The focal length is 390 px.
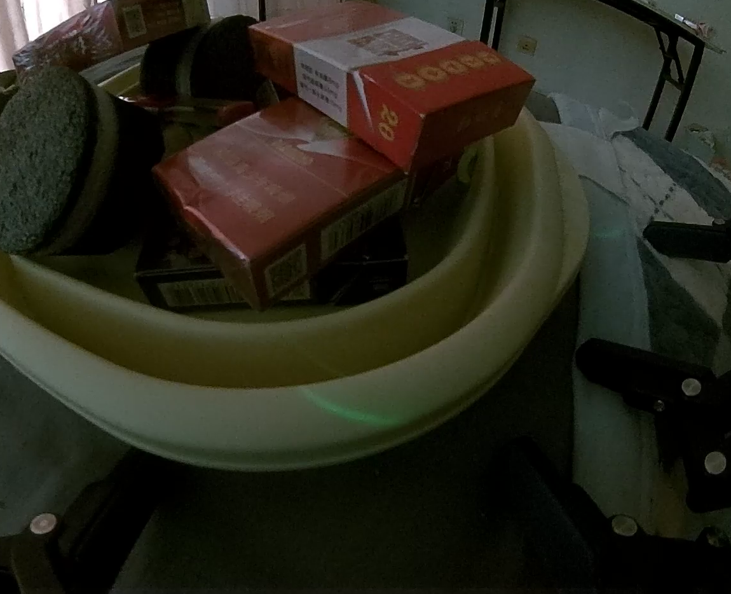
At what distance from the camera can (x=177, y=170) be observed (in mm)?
122

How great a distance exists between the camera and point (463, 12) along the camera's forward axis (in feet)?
4.96

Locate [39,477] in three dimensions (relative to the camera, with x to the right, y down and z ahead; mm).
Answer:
(-134, 72, 108)

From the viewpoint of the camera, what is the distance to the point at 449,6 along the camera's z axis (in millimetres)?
1509

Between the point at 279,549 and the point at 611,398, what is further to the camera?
the point at 611,398

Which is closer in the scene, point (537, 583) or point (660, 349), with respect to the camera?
point (537, 583)

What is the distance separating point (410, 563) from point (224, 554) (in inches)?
2.59

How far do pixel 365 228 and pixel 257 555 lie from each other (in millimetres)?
119

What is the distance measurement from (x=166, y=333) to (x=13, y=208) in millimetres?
80

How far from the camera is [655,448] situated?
0.14 m

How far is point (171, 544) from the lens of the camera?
10.7 cm

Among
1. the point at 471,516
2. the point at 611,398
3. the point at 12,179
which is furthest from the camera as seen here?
the point at 611,398

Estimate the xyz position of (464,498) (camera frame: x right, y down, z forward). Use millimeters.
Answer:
(39, 75, 134)

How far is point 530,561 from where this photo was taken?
4.51 inches

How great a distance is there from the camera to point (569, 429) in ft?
0.51

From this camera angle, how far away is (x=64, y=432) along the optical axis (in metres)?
0.12

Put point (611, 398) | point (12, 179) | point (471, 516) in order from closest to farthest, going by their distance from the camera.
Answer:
point (12, 179) < point (471, 516) < point (611, 398)

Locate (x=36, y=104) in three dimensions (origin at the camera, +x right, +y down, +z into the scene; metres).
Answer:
(-0.109, -0.070, 0.087)

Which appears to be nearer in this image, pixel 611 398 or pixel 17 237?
pixel 17 237

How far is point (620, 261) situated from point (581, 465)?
5.52 inches

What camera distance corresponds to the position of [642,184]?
0.23 meters

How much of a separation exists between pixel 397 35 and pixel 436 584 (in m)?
0.20

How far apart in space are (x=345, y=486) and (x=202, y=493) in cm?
5.3
